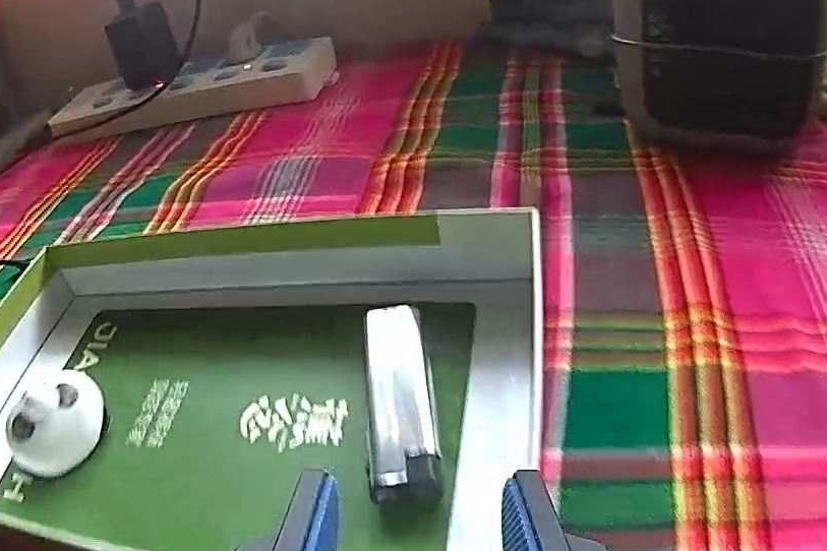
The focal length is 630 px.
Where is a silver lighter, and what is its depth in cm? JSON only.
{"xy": [404, 441], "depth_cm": 19.3}
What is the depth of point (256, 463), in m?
0.21
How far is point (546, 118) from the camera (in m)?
0.36
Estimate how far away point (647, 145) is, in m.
0.33
